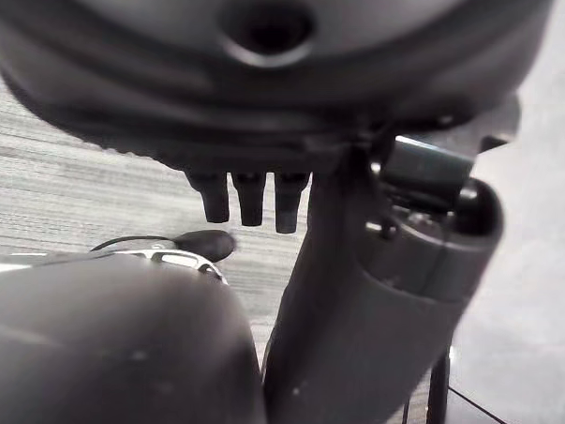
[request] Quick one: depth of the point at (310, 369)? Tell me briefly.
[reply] The point at (310, 369) sits about 67 mm away.
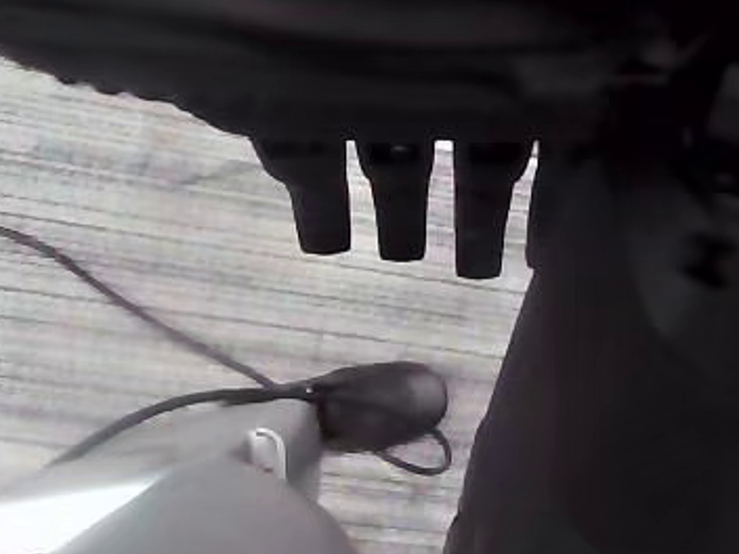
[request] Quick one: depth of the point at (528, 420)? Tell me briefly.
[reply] The point at (528, 420) sits about 72 mm away.
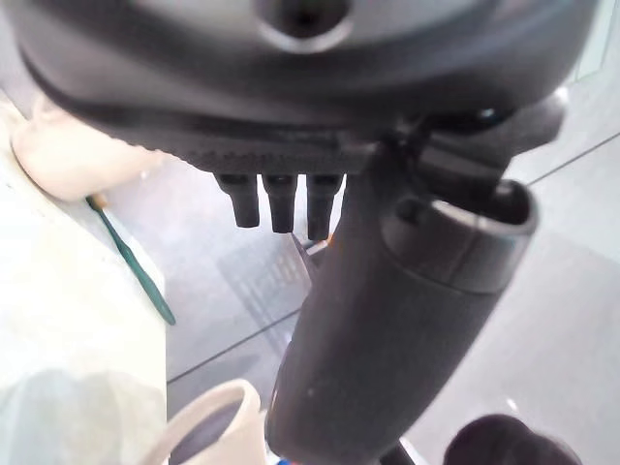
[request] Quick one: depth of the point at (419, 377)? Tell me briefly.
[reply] The point at (419, 377) sits about 61 mm away.
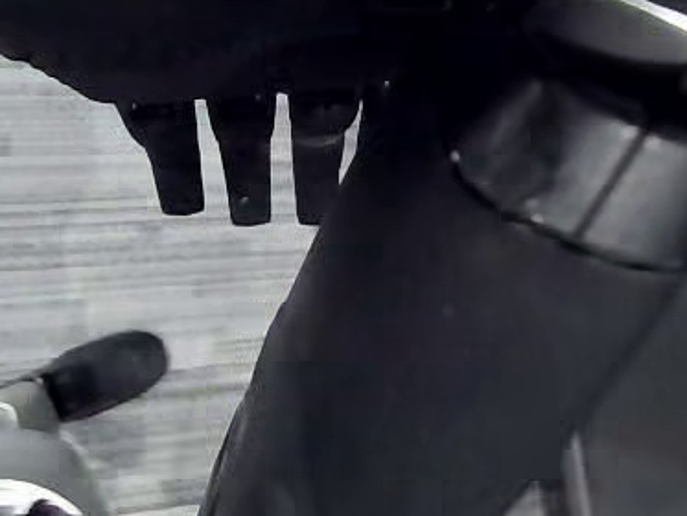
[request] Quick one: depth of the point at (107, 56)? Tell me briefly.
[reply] The point at (107, 56) sits about 64 mm away.
